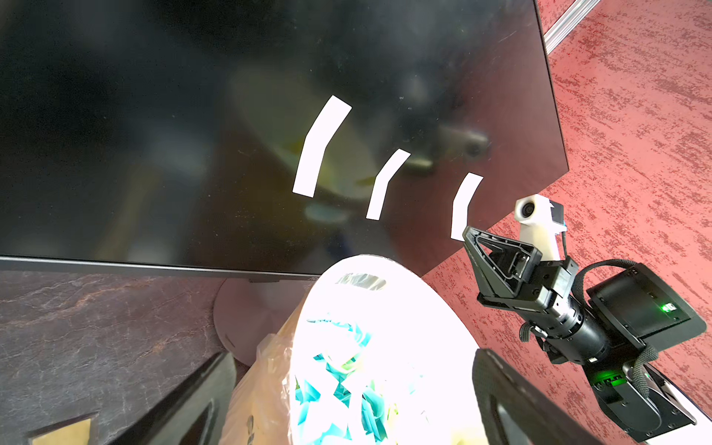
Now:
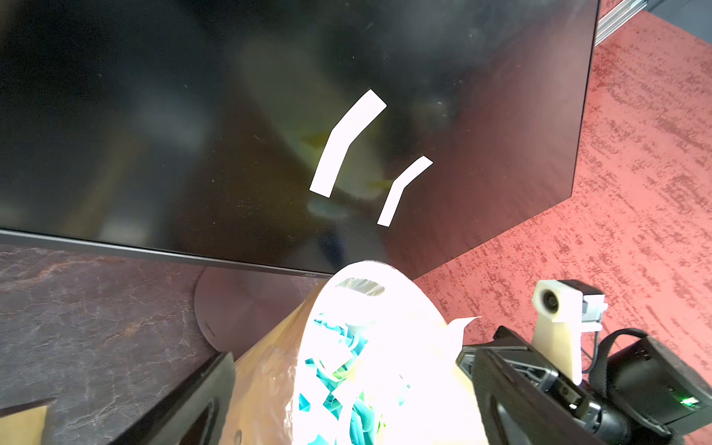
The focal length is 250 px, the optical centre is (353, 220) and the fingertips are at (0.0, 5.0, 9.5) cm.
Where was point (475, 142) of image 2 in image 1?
[448, 129]
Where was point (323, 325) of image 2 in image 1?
[332, 323]
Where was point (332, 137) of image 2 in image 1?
[307, 142]
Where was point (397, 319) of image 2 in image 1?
[403, 311]
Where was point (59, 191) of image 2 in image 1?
[88, 222]
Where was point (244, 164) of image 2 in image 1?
[235, 178]
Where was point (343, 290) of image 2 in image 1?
[344, 286]
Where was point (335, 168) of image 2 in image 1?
[315, 170]
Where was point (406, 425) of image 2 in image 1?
[419, 412]
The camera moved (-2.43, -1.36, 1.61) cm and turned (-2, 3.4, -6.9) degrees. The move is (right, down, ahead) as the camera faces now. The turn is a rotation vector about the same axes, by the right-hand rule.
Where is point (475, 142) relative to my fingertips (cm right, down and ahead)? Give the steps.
Match in image 1: (448, 129)
Lens distortion: small
With the camera's turn undone = (448, 129) rotated by (2, -3.4, 6.9) degrees = (443, 132)
Shift in x = 443 − 475 = -32 px
Pixels from centre = 443 − 353 = 90 px
Depth = (focal length × move right − pixels from centre × move ahead) / shift = (250 × (-2.43) − 90 × 1.61) / (-32) = (-607.5 − 144.9) / (-32) = -752.4 / (-32) = 23.5 cm
Right of the camera ≈ 11.5 cm
Down from the camera ≈ -6.9 cm
From the fingertips = (right, down, depth) − fingertips = (11.5, -6.9, 23.5) − (0.0, 5.0, 9.5) = (11.5, -11.9, 14.0) cm
Would closing now pinch that exact spot? no
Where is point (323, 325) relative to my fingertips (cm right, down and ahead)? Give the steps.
Match in image 1: (332, 323)
Lens distortion: small
With the camera's turn undone = (332, 323) rotated by (2, -3.4, 6.9) degrees = (306, 310)
Shift in x = 306 − 323 = -17 px
Pixels from centre = 306 − 353 = -47 px
Depth = (focal length × move right − pixels from centre × move ahead) / shift = (250 × (-2.43) − (-47) × 1.61) / (-17) = (-607.5 − (-75.67)) / (-17) = -531.83 / (-17) = 31.3 cm
Right of the camera ≈ -3.8 cm
Down from the camera ≈ 12.3 cm
From the fingertips = (right, down, depth) − fingertips = (-3.8, 12.3, 31.3) − (0.0, 5.0, 9.5) = (-3.8, 7.3, 21.8) cm
Would closing now pinch that exact spot? no
